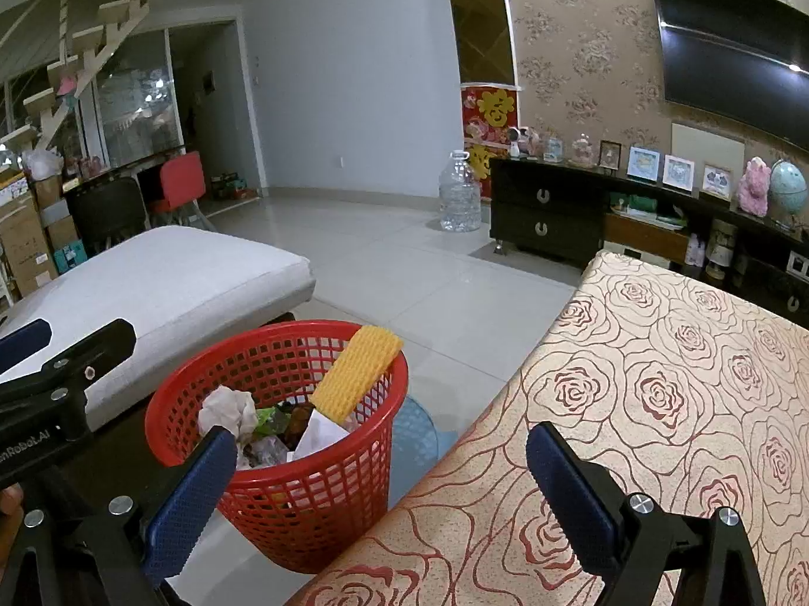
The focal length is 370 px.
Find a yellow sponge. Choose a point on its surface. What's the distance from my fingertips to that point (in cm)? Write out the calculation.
Where the fingertips would meet: at (384, 430), depth ≈ 12.9 cm
Yellow sponge: at (373, 349), depth ≈ 27.1 cm
Forward = object depth - fingertip depth = 27.1 - 12.9 = 14.2 cm
Right of the fingertips ≈ -0.7 cm
Down from the fingertips ≈ -2.2 cm
Straight-line distance = sqrt(forward^2 + right^2 + down^2) = sqrt(14.2^2 + (-0.7)^2 + (-2.2)^2) = 14.4 cm
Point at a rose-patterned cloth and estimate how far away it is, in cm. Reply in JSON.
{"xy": [651, 341], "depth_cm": 35.1}
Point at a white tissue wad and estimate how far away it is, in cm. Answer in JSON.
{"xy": [225, 408], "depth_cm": 27.9}
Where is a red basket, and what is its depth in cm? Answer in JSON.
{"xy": [307, 509], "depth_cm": 21.8}
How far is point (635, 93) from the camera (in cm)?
105.8
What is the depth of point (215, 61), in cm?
297.6
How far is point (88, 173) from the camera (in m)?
1.846
